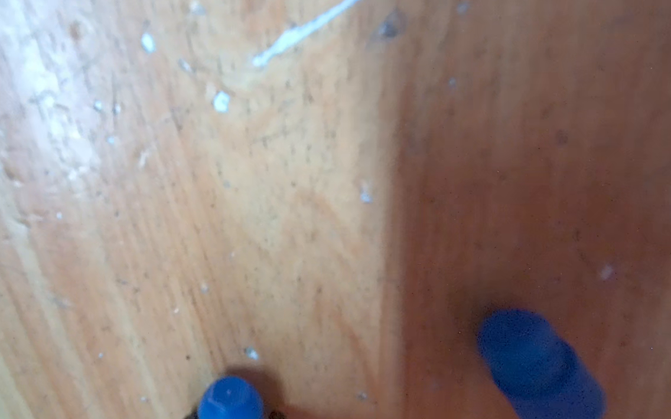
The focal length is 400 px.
### depth from camera for the surface at (551,402)
Give it in inches. Return JSON.
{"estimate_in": 3.4}

### depth from camera for the surface at (449,122)
Give it in inches. Return JSON.
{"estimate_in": 3.1}

### depth from camera for the surface at (488,49)
Give it in inches. Return JSON.
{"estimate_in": 2.9}

### depth from camera for the surface at (450,159)
Give it in inches. Return JSON.
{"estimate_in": 3.2}

### depth from camera for the surface at (375,161)
Give it in inches. Return JSON.
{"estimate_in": 3.1}

### depth from camera for the surface at (205,59)
Give it in inches. Return JSON.
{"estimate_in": 2.5}

### I'd like to know the distance between the surface at (205,59) and the surface at (450,159). Give it in inches. Return JSON.
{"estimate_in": 1.9}

